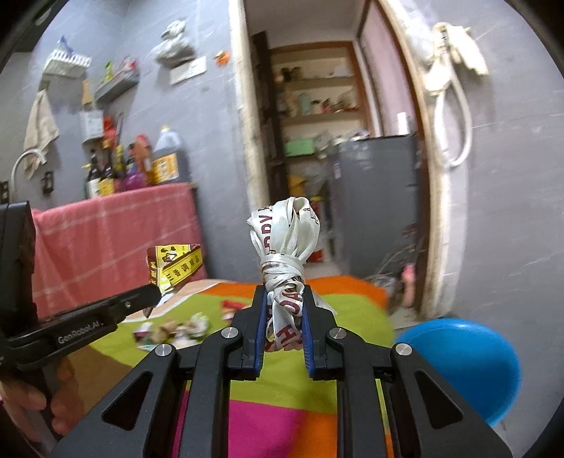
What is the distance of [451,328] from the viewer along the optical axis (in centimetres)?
29.6

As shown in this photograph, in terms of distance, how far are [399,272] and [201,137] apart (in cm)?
113.2

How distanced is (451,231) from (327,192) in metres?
1.080

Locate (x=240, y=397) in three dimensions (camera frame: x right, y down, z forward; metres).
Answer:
(-0.040, 0.162, 0.159)

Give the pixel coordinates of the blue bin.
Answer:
(469, 360)

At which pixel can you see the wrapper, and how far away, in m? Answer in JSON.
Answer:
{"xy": [174, 266], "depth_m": 0.180}

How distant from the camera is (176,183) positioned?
69.8 centimetres

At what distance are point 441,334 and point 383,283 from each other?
0.725 meters

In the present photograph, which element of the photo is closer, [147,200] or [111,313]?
[111,313]

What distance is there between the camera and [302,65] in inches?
67.40

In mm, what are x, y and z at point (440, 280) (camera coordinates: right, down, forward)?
(680, 215, 725)

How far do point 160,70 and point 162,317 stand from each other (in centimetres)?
100.1

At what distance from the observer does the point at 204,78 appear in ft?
2.180

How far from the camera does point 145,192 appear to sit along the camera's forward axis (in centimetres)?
49.2

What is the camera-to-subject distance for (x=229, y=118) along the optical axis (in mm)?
702

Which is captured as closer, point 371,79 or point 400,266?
point 400,266

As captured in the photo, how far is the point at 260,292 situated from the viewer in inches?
4.27

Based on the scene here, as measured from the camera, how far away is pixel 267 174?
0.813 meters

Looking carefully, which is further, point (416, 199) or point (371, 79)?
point (371, 79)
